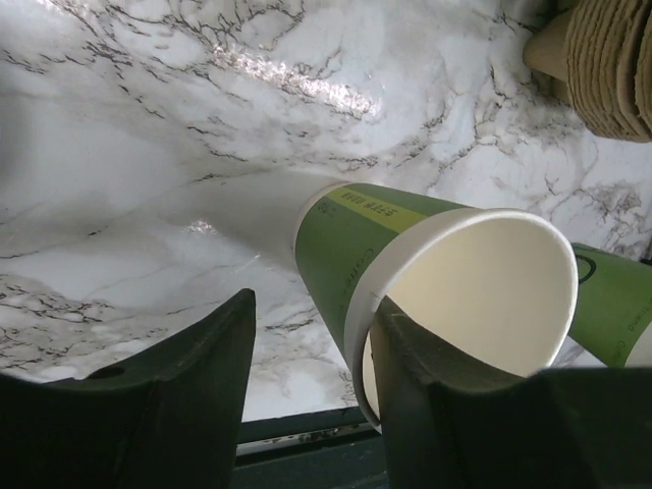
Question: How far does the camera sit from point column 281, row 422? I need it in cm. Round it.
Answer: 27 cm

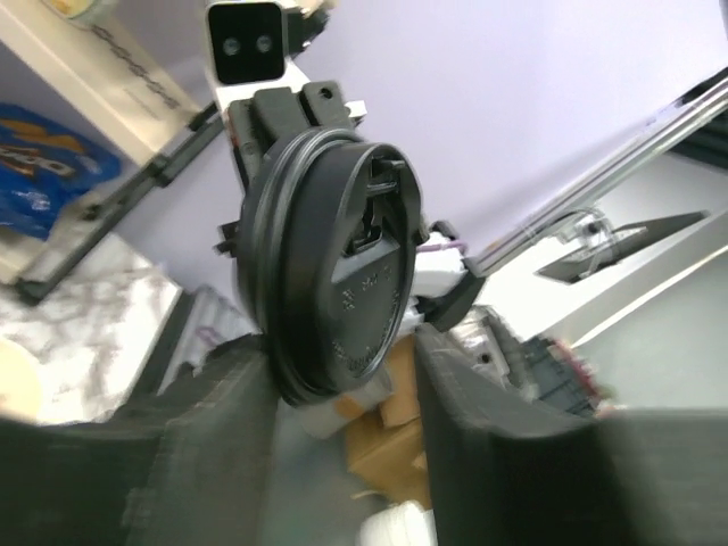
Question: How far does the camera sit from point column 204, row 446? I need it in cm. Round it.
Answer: 6 cm

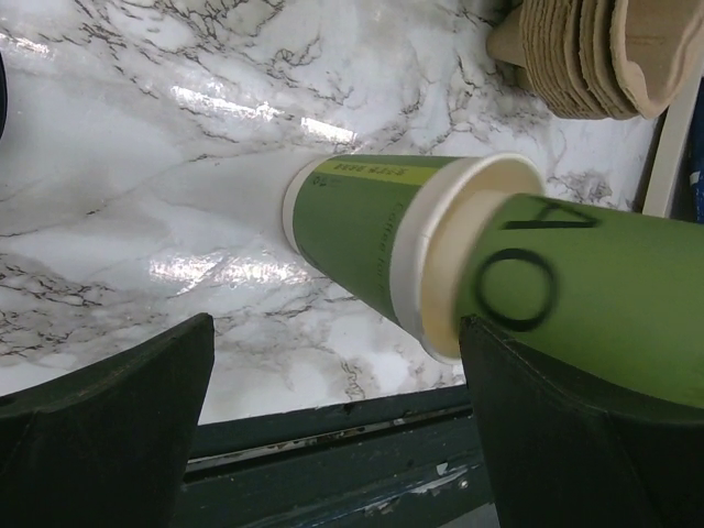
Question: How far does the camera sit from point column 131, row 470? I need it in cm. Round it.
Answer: 9 cm

